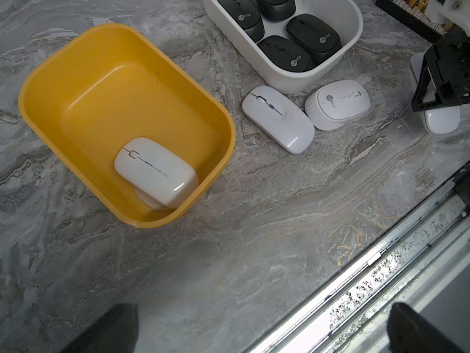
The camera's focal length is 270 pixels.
Operator: Please give the horizontal and the vertical move that line up the jaws with the yellow bin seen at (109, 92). A rough figure will do. Answer in a sentence.
Robot: The offset is 22 cm to the left and 1 cm up.
Operator: Project the fingertip-to-white mouse seen at (272, 111) vector onto the approach axis: how long is it? A rough figure will do. Tell me briefly.
Robot: 30 cm forward.
Operator: After going 20 cm forward, am I still short of the yellow bin? (Y/N)
Robot: Y
Operator: Lateral offset direction of the white mouse seen at (272, 111) relative to the TCP: left or right? Tell me briefly.
Robot: Right for the white mouse seen at (272, 111).
